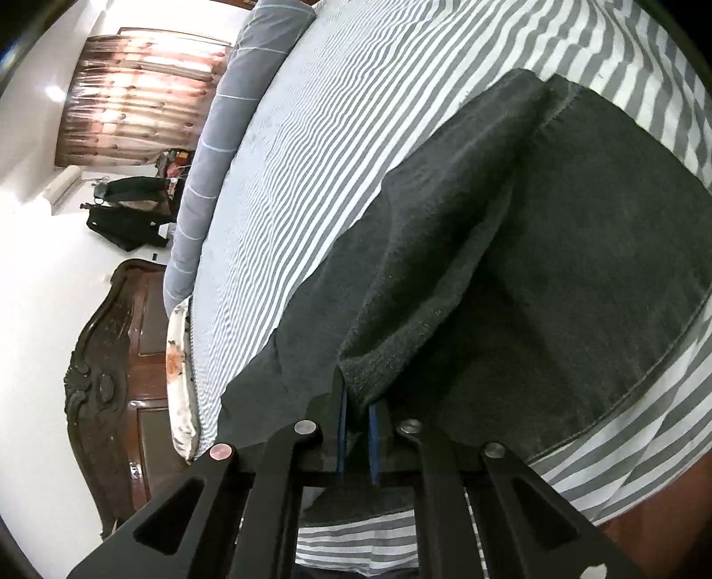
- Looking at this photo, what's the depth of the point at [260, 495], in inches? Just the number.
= 2.0
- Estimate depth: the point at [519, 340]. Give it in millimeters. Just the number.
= 118
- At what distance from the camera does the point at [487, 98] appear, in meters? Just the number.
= 0.127
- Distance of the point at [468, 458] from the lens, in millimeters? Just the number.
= 66
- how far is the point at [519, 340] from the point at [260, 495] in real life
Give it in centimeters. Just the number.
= 12.8
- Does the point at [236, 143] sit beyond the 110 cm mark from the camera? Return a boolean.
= false
